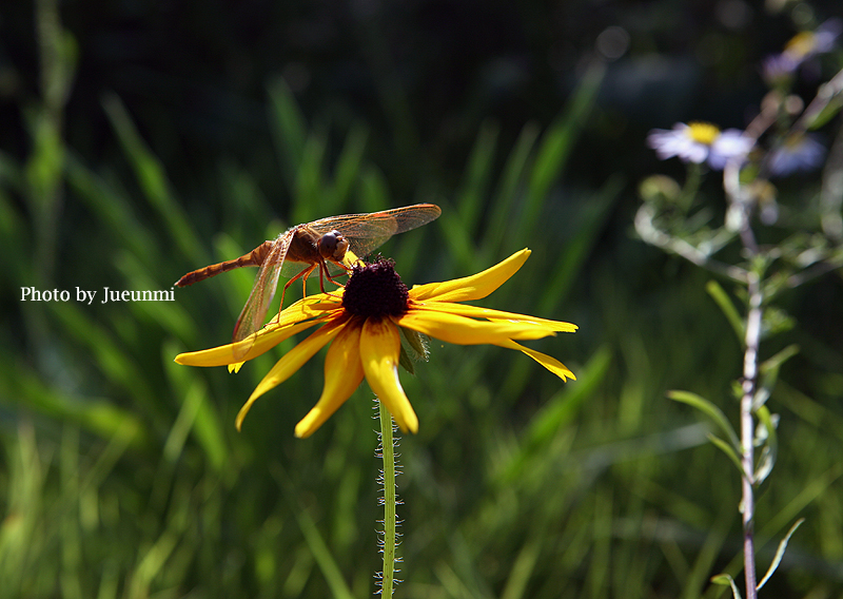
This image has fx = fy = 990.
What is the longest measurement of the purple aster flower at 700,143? 1.2 in
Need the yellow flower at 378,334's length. 2.7 in
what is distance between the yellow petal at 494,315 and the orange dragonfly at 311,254 1.6 in
